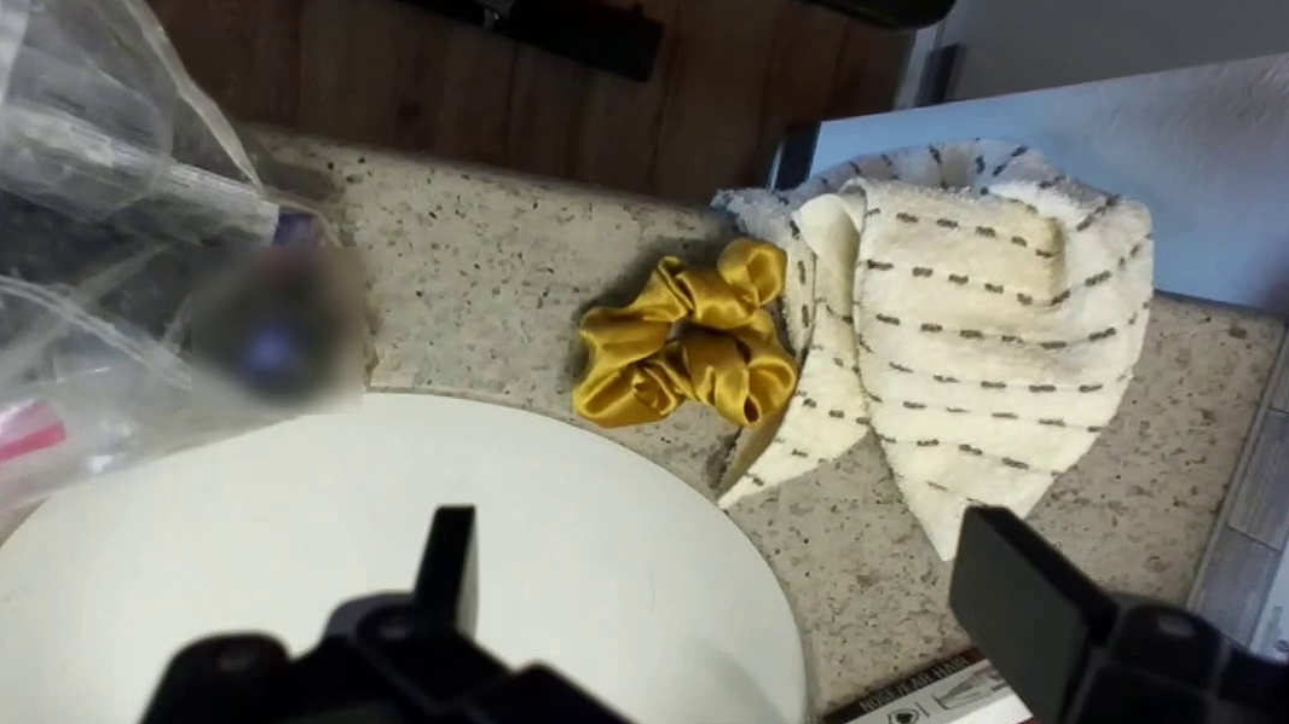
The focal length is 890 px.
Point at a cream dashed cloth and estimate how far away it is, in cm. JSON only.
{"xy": [967, 291], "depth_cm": 36.3}
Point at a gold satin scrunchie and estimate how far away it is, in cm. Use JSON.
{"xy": [726, 364], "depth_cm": 36.3}
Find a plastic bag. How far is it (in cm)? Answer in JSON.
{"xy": [97, 306], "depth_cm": 22.1}
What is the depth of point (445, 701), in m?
0.096
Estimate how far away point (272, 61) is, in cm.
111.8
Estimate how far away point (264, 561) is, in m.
0.411
